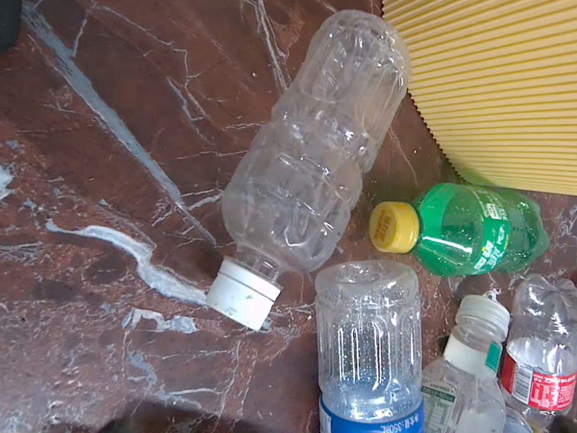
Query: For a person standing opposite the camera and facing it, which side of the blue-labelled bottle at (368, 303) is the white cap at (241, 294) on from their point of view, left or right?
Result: Right
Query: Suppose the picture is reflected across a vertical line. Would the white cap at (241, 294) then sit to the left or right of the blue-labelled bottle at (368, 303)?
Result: Right
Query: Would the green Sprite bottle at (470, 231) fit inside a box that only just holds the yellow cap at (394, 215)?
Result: No
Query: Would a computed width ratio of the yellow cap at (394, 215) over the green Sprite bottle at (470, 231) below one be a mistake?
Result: No
